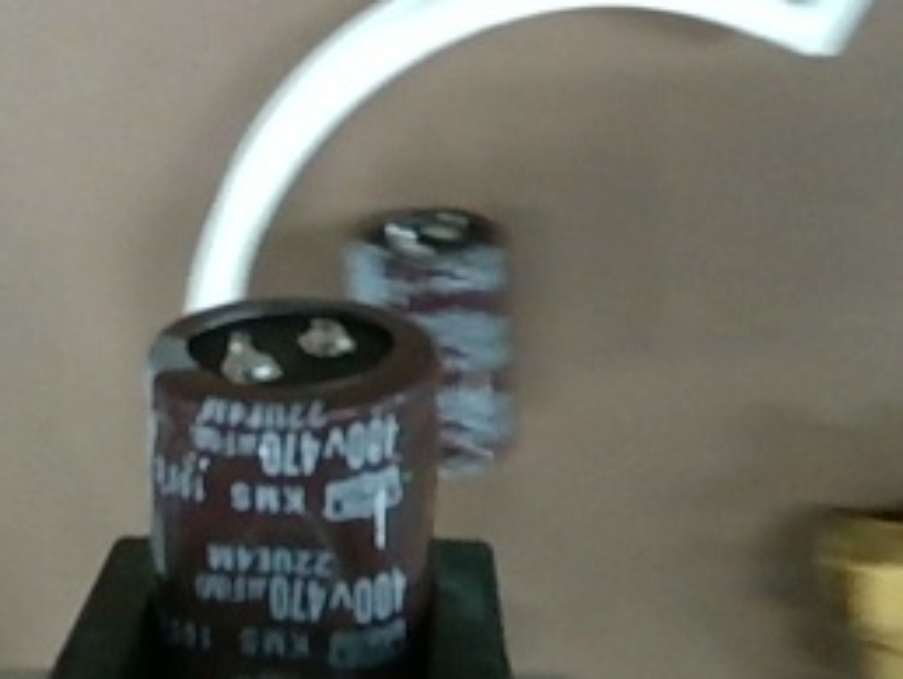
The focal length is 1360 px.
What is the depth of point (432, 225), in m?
0.270
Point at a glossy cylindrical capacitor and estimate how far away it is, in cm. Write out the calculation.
Position in the image: (292, 523)
Endpoints: (162, 619), (421, 619)
Apparent size = 421 − 162 = 259 px
Physical size ≈ 2.6 cm
Distance from the camera = focal length × physical size / apparent size = 1360 × 2.6 / 259 = 13.7 cm
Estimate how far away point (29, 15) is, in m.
0.267
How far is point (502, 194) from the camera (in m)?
0.280
